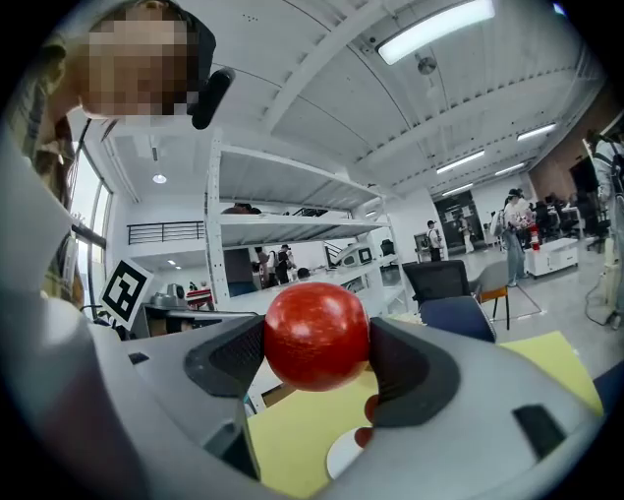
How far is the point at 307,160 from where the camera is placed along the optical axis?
2.033 metres

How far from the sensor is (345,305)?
0.287 ft

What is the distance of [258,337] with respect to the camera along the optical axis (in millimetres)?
81

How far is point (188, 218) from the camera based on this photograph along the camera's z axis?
527.2 cm

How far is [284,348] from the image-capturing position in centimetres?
7.8

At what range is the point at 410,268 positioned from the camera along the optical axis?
1.032m

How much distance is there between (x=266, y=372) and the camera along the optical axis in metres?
0.621

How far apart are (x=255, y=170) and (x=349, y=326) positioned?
1094mm

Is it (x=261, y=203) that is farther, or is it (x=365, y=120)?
(x=365, y=120)

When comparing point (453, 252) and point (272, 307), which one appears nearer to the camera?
point (272, 307)

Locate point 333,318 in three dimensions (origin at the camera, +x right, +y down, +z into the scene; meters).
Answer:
(0.012, 0.039, 0.080)

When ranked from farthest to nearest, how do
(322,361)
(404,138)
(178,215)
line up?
(178,215) → (404,138) → (322,361)

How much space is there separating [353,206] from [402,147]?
1.432 m

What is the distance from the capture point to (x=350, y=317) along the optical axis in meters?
0.084

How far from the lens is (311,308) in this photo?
0.082 m

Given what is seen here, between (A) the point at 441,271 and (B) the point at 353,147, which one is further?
(B) the point at 353,147

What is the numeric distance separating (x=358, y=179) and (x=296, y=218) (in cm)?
233.1

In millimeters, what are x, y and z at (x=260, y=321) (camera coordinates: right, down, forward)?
(-31, 44, 84)

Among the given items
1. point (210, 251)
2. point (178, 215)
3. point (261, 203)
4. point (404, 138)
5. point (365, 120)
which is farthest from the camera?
point (178, 215)

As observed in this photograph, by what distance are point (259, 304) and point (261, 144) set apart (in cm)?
180.6

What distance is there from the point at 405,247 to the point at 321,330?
5851mm

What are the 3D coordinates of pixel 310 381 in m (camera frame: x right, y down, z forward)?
(-0.002, 0.083, 0.076)

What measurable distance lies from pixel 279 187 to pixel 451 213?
6277mm
